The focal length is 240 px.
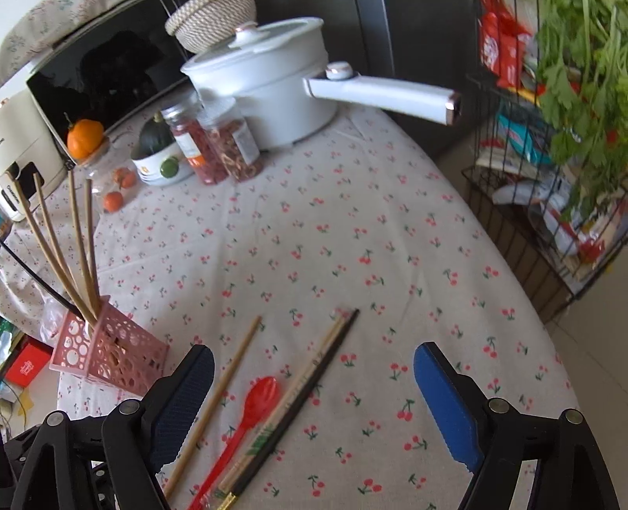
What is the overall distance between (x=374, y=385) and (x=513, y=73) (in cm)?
38.7

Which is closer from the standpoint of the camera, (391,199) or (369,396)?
(369,396)

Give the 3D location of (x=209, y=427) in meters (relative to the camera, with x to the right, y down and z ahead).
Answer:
(-0.096, 0.148, 0.220)

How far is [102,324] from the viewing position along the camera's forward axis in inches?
7.65

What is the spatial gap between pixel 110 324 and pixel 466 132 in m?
1.04

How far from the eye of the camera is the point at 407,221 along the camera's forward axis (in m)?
0.30

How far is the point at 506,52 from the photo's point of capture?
22.3 centimetres

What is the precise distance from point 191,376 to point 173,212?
393mm

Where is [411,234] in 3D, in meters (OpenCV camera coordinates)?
(0.102, -0.032, 0.294)

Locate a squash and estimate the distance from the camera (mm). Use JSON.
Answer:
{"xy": [155, 137], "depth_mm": 411}

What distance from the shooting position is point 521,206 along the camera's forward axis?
1.243 feet

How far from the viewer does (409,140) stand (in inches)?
15.47

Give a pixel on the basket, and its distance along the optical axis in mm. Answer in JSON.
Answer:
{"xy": [113, 352], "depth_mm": 201}

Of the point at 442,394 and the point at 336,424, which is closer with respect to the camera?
the point at 442,394

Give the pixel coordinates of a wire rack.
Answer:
(548, 196)

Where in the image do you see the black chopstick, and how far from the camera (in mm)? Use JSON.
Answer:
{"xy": [302, 397], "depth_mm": 221}

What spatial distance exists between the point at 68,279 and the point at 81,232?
0.04 meters

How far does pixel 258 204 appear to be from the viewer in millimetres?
376

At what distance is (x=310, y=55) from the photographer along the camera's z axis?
0.34 metres

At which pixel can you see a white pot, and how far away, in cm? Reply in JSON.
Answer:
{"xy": [266, 79], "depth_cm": 33.0}

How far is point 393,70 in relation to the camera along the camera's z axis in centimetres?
48.4

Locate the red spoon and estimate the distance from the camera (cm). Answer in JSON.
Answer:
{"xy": [259, 396], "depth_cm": 22.6}

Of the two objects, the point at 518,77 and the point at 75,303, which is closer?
the point at 75,303
